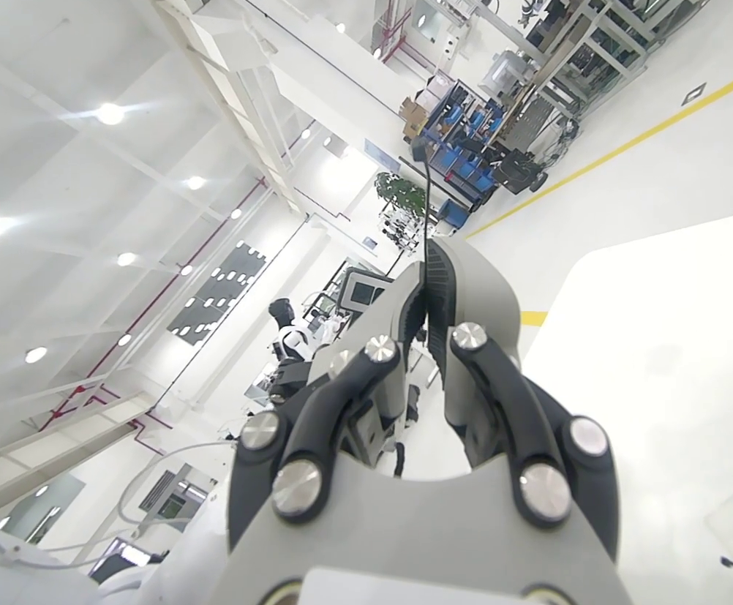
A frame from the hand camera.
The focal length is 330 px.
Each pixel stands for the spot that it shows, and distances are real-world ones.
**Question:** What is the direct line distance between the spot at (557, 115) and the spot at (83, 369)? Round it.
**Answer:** 28 ft

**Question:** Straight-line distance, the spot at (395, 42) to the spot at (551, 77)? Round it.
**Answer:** 14 ft

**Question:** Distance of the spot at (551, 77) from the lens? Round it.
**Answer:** 10 ft

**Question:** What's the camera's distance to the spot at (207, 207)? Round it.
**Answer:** 22 ft

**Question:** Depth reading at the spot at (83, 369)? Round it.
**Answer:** 22 ft

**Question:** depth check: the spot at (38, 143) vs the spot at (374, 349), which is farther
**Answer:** the spot at (38, 143)

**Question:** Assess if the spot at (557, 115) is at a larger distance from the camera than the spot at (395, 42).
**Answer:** no

